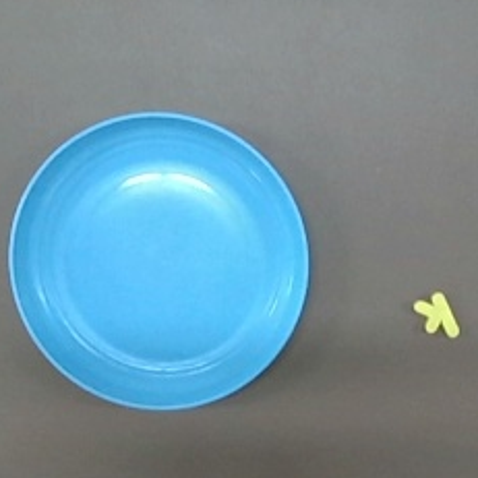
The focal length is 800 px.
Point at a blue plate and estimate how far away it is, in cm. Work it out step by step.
Location: (158, 257)
Edges: (11, 261), (307, 261)
Span in pixels = 307 − 11 = 296 px
Real span ≈ 19.6 cm
Distance = focal length × real span / span in pixels = 800 × 19.6 / 296 = 53.0 cm
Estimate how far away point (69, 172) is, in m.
0.529
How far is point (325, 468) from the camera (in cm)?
57.5
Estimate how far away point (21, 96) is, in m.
0.537
